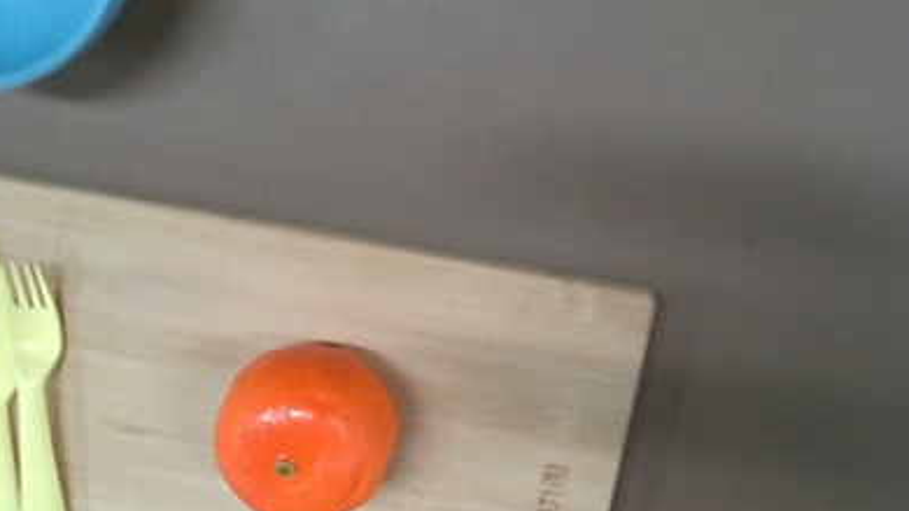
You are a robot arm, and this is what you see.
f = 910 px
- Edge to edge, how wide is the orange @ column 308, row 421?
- I'd say 7.3 centimeters.
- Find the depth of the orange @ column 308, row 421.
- 35.4 centimeters.
